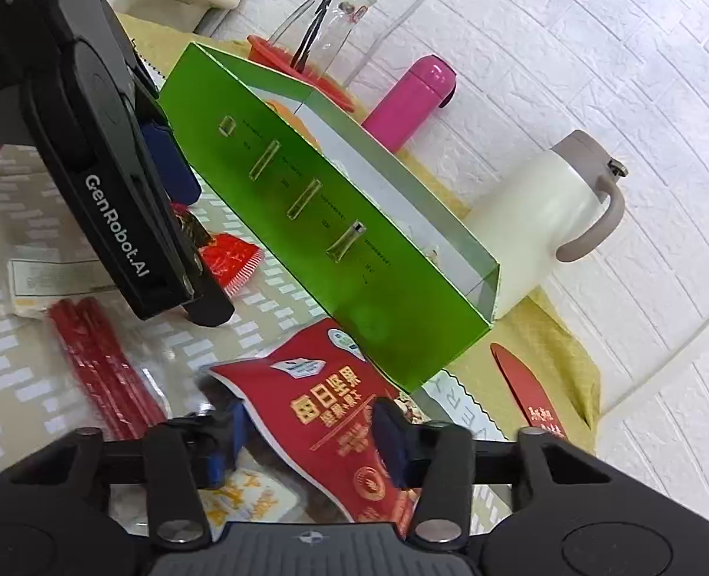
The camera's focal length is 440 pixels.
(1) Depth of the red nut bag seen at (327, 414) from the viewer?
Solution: ~16.8 cm
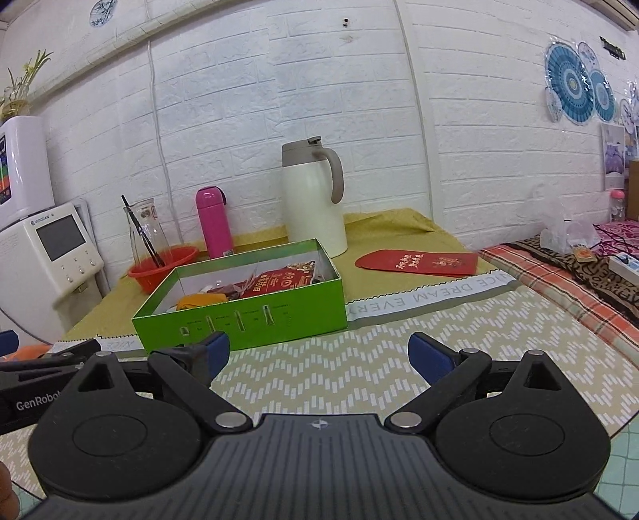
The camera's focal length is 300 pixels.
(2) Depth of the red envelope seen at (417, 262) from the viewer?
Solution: ~53.2 cm
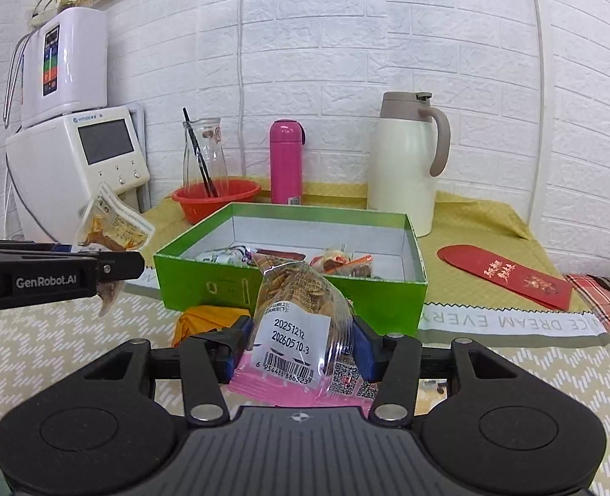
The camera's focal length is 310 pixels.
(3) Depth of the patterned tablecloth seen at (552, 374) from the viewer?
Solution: ~21.8 cm
